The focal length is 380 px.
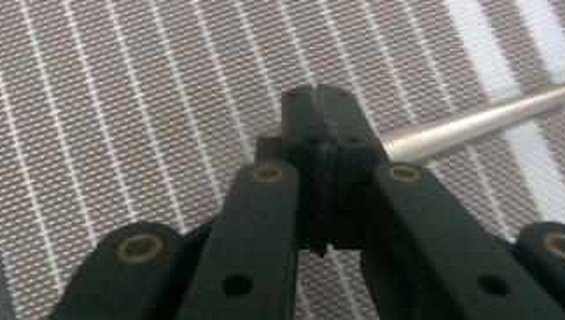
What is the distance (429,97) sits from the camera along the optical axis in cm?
11.6

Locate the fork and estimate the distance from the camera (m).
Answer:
[522, 107], 0.116 m

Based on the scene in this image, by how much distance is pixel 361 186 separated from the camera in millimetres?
85

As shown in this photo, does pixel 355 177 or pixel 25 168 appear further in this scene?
pixel 25 168

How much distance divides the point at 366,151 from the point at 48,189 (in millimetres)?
89

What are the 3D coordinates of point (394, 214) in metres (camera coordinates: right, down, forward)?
(0.020, 0.010, 0.069)

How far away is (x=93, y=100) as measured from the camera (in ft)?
0.37

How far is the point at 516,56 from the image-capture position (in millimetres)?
119

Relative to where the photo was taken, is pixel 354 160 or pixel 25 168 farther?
pixel 25 168

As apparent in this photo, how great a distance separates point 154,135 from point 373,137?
0.06 metres

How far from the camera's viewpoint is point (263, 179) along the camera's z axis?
0.255 ft

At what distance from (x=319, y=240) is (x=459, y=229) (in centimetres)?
3.5

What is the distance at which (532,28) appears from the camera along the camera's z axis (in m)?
0.12

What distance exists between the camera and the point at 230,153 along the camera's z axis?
11.2 cm

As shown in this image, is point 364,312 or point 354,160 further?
point 364,312

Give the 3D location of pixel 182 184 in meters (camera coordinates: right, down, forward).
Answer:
(-0.029, 0.007, 0.110)

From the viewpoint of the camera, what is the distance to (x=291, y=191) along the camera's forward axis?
0.07 metres
